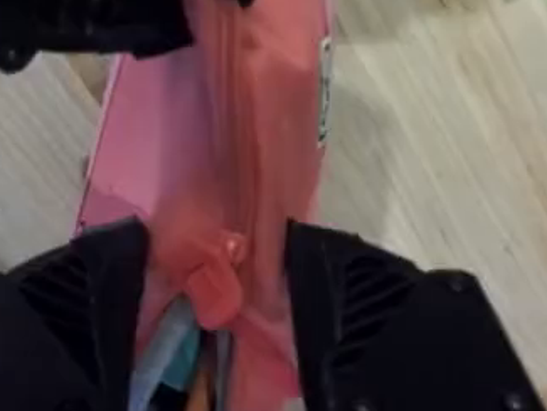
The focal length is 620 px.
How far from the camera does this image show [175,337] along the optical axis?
0.700 feet

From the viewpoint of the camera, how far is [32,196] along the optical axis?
26.7 cm

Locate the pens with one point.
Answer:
[196,388]

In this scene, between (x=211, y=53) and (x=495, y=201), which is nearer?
(x=211, y=53)

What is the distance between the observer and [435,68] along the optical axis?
0.271 m

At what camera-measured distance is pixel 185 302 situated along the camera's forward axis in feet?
0.689

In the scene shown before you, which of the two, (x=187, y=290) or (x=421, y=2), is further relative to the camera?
(x=421, y=2)

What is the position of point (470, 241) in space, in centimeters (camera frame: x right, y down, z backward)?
(9.1, 1.7, -29.9)

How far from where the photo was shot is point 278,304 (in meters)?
0.214

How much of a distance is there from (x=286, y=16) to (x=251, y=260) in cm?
7.9

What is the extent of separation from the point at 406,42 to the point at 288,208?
101 mm

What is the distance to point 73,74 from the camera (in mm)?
253

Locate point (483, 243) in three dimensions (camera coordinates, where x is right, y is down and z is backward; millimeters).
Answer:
(97, 18, -300)

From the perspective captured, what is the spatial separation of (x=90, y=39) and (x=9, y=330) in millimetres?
76

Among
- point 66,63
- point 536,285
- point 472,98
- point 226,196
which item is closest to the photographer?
point 226,196

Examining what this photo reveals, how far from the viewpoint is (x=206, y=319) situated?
20.0 cm

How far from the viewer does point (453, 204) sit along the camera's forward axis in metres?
0.292

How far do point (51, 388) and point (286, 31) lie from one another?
0.123 m
